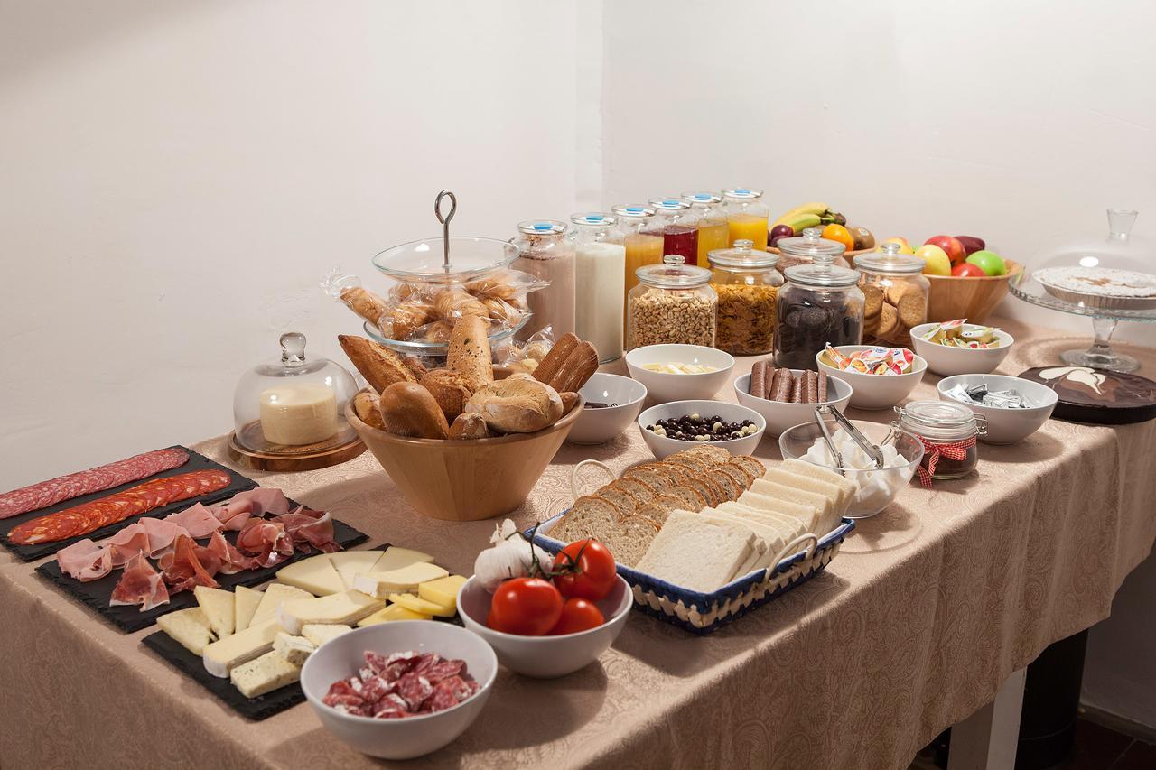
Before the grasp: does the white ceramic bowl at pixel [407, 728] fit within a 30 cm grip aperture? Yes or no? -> Yes
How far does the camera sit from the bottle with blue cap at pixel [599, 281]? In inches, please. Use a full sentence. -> Measured from the camera, the bottle with blue cap at pixel [599, 281] is 91.7 in away.
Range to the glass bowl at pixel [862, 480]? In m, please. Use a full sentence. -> The distance from the camera to the glass bowl at pixel [862, 480] is 1.773 m.
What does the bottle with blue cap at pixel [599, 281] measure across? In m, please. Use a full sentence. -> To grasp the bottle with blue cap at pixel [599, 281], the gripper must open about 0.077 m.
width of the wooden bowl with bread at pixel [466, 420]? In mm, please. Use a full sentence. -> The estimated width of the wooden bowl with bread at pixel [466, 420] is 260 mm.
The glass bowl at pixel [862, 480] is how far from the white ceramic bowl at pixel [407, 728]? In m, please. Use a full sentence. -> A straight line from the white ceramic bowl at pixel [407, 728] to the glass bowl at pixel [862, 480] would be 0.690 m long.
